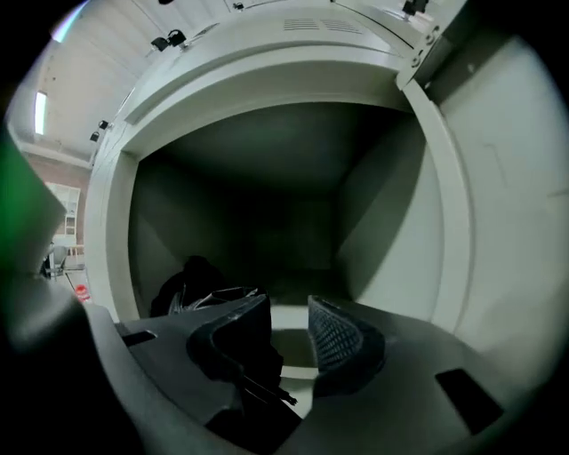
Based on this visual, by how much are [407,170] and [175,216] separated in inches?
11.76

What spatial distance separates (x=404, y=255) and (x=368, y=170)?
0.406ft

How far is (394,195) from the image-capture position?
0.357 feet

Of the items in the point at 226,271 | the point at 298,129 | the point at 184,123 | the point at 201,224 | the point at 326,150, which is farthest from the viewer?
the point at 226,271

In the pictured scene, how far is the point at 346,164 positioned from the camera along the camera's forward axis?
207mm

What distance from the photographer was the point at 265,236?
432 mm

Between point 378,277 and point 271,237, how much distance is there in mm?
335

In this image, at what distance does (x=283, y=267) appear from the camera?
424 millimetres

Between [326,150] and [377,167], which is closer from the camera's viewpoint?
[377,167]

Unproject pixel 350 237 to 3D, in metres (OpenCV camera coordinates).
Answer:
(0.123, 0.020, 0.245)

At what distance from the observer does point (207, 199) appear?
0.260 meters

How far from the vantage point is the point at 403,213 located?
0.096 meters

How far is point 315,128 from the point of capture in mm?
129

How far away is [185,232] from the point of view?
0.660ft

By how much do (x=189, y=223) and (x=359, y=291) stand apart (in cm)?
31.2

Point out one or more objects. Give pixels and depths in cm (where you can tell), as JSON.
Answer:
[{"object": "locker", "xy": [396, 200], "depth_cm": 10.6}, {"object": "umbrella", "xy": [191, 283]}]

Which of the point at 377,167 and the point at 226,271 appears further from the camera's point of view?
the point at 226,271

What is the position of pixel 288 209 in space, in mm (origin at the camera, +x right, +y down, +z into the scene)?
(4, -58, 424)
